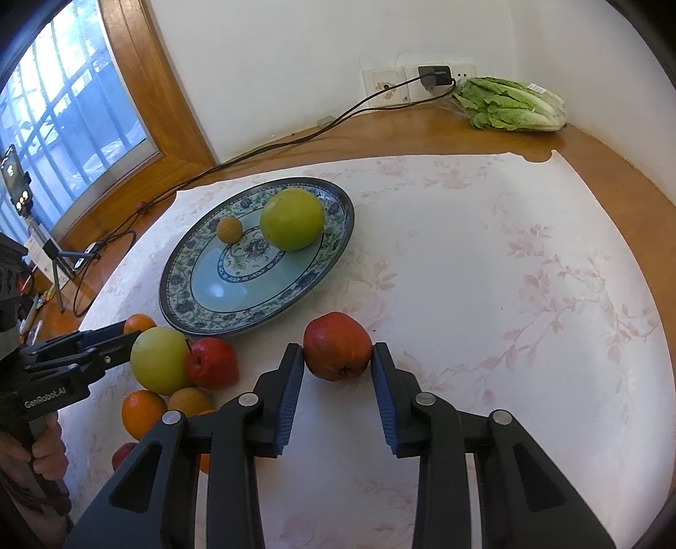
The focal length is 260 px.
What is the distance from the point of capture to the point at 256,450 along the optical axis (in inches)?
2.46

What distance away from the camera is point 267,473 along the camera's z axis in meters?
0.100

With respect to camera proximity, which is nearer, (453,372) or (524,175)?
(453,372)

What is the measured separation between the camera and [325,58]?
0.348 m

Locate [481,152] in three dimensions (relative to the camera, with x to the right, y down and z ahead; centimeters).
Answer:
(17.3, -15.9, 25.6)

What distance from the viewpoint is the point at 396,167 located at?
9.88 inches

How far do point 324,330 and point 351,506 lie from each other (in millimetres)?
85

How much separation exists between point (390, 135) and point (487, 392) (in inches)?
13.95

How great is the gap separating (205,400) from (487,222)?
0.722 ft

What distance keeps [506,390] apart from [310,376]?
0.329 feet

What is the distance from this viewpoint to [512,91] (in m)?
0.256

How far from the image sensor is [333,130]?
40.4 centimetres

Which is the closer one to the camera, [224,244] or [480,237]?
[480,237]

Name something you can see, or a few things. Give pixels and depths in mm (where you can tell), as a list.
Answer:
- red apple [338,344]: 110 mm
- tripod [17,178]
- blue patterned plate [178,296]: 184 mm

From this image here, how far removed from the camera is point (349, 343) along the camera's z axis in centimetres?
11.0

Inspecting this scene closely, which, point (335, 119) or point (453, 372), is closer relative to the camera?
point (453, 372)

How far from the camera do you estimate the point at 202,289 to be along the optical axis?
0.190m

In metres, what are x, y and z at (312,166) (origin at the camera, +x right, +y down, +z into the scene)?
(-0.036, -0.149, 0.309)
